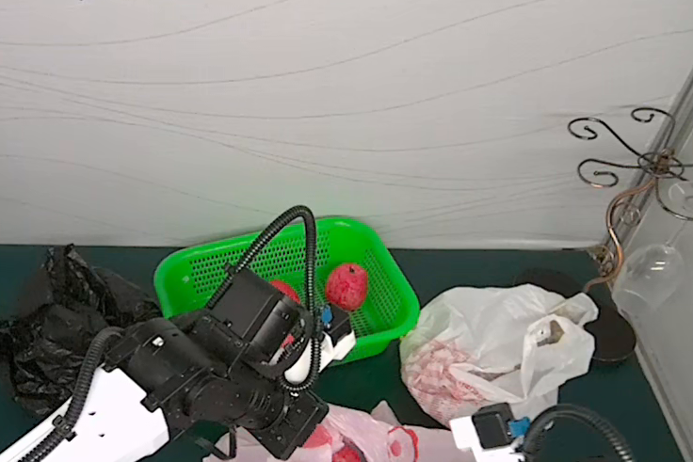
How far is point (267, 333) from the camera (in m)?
0.573
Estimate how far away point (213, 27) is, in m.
0.958
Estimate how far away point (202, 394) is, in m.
0.514
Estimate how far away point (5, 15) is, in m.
0.934
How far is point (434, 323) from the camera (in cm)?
108.0
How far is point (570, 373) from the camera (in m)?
1.004
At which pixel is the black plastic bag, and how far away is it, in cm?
(70, 313), 97.6 cm
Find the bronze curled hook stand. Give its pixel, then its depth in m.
(684, 193), 0.831 m
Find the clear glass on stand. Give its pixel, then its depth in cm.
(654, 268), 89.2 cm
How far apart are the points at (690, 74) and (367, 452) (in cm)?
76.8
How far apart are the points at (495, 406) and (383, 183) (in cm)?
68.5
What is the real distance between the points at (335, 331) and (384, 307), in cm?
49.1
